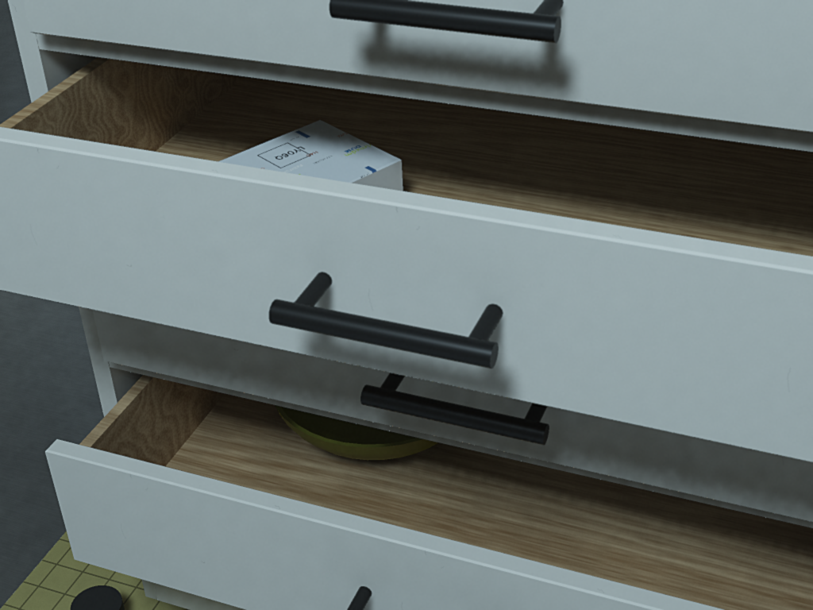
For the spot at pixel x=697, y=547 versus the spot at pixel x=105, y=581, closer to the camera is the spot at pixel x=697, y=547.
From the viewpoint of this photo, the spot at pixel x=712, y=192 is 27.5 inches away.
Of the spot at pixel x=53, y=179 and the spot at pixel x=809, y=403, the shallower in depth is the spot at pixel x=809, y=403.
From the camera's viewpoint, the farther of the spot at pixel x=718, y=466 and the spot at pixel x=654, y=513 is the spot at pixel x=654, y=513.
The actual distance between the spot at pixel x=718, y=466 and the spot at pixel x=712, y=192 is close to 6.2 inches.
